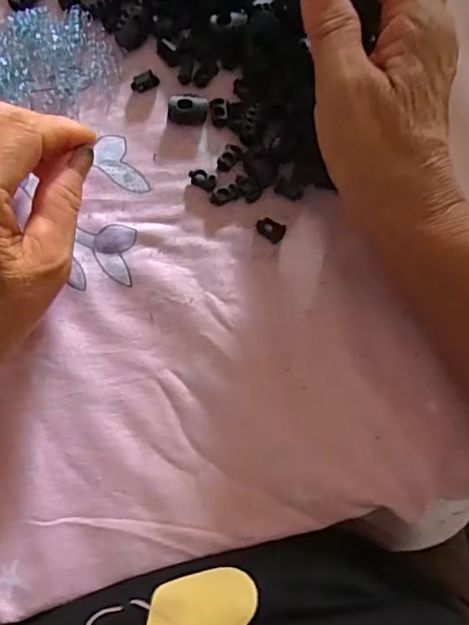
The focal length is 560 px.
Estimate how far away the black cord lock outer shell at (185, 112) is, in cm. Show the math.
Edges: (167, 110), (208, 110)
True size ≈ 2.3 cm
Size in pixels = 208 - 167 = 41 px
Depth = focal length × true size / size in pixels = 560 × 2.3 / 41 = 31.4 cm
